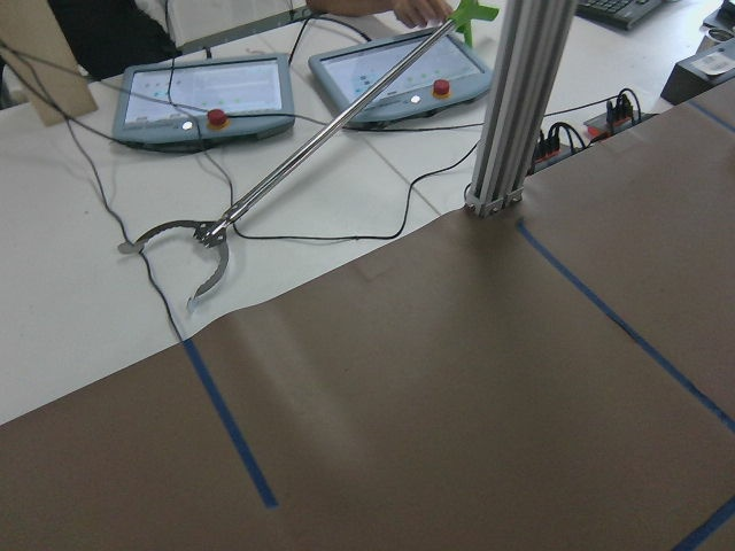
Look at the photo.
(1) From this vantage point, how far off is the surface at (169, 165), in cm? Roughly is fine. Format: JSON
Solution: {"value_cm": 74}
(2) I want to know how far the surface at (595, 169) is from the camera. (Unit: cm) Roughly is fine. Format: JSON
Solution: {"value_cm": 56}
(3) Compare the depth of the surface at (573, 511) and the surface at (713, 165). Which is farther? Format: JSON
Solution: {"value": "surface at (713, 165)"}
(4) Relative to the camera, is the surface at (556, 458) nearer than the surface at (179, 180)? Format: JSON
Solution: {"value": true}
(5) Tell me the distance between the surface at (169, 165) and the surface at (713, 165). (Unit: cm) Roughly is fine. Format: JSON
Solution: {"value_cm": 67}
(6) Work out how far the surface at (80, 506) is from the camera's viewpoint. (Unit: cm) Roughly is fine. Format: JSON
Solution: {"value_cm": 39}
